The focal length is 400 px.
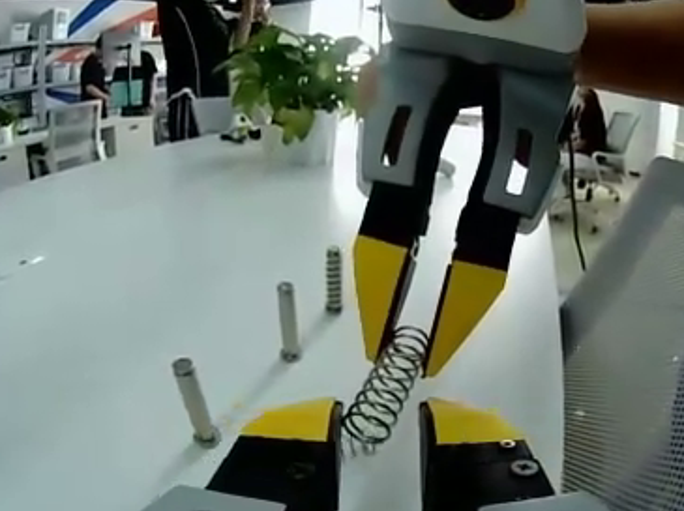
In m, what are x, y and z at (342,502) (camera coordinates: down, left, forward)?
(0.126, 0.004, 0.174)

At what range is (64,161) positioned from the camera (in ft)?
8.497

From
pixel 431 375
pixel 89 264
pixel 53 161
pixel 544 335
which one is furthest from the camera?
pixel 53 161

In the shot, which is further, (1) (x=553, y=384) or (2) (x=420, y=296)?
(2) (x=420, y=296)

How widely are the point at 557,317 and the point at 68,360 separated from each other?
16.49 inches

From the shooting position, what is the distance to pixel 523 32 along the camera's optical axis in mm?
108

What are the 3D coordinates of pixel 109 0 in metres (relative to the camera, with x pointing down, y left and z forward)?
(-3.199, 3.238, 3.779)

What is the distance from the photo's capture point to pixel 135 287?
373 millimetres

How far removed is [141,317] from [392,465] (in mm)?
251

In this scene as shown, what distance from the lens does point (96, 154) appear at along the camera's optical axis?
275.2cm

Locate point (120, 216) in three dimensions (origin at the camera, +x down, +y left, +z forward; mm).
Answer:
(-56, 371, 586)

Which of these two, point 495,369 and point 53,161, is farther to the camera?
point 53,161

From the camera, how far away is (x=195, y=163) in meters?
0.974

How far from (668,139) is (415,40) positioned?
189.59 inches

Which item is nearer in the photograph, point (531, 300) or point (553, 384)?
point (553, 384)

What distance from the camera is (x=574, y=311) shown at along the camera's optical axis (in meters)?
0.308

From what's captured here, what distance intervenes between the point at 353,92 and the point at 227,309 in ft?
2.088

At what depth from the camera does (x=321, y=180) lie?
30.81 inches

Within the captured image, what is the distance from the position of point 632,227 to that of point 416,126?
0.812 ft

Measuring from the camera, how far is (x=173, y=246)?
47.5cm

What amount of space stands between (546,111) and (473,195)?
4.6 cm

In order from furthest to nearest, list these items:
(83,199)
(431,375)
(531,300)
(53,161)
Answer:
(53,161), (83,199), (531,300), (431,375)

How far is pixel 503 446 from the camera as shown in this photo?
7.9cm
